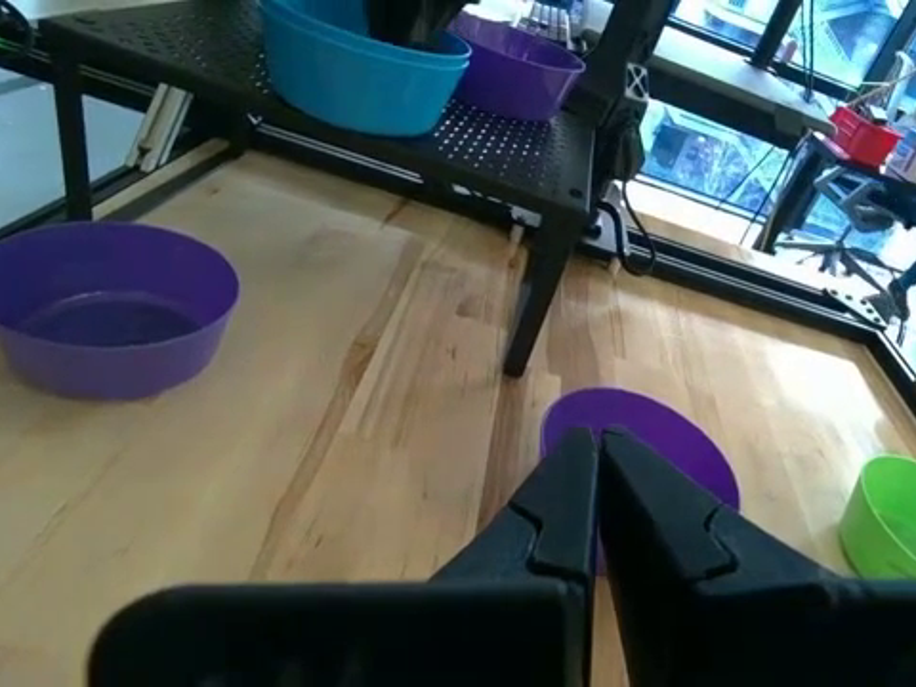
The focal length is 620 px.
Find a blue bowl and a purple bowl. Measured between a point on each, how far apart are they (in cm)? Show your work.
Blue bowl: pixel (380, 94), depth: about 33.4 cm
Purple bowl: pixel (100, 296), depth: about 36.2 cm
Difference across the image: about 20.4 cm
Depth difference = 36.2 - 33.4 = 2.8 cm
Distance = sqrt(difference across the image^2 + depth difference^2) = sqrt(20.4^2 + 2.8^2) = 20.6 cm
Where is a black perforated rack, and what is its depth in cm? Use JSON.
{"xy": [180, 44], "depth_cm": 35.8}
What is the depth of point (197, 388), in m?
0.340
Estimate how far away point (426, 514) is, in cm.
32.3
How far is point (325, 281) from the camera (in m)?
0.459
